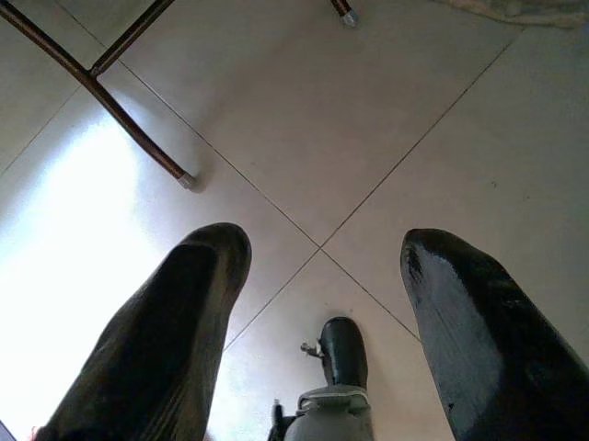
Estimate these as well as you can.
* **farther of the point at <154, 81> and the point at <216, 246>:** point at <154, 81>
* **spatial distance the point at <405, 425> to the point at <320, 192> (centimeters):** 40.3
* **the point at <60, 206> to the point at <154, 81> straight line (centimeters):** 31.2
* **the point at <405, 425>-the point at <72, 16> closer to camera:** point at <405, 425>
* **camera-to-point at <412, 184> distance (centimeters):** 64.1
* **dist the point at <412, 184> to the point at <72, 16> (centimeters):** 80.1
